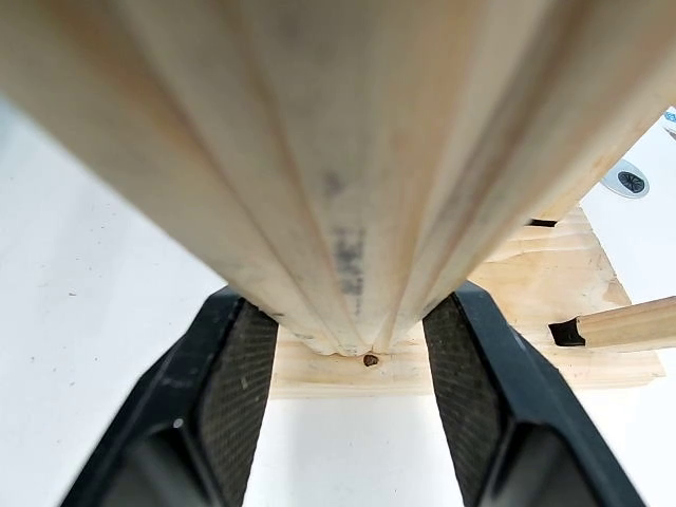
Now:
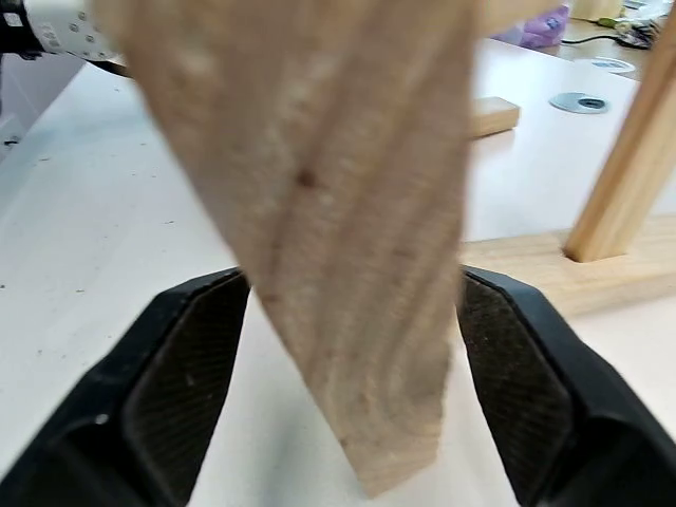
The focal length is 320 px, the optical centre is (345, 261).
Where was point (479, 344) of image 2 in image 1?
on the gripper
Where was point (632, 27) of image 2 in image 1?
out of view
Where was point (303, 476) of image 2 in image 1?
out of view
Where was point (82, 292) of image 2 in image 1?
[69, 274]
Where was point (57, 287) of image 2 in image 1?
[45, 262]
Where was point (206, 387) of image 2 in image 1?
on the gripper
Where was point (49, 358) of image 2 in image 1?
[36, 347]
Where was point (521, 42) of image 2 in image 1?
hidden
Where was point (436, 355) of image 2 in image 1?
moved
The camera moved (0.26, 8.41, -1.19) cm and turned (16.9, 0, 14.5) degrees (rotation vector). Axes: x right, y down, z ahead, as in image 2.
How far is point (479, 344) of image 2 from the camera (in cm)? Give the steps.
Same point in image 1: it moves with the camera, so can't triangulate
Depth ≈ 7.8 cm
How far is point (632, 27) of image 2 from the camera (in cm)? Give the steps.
Same point in image 1: out of view, so can't triangulate
Depth ≈ 58.1 cm
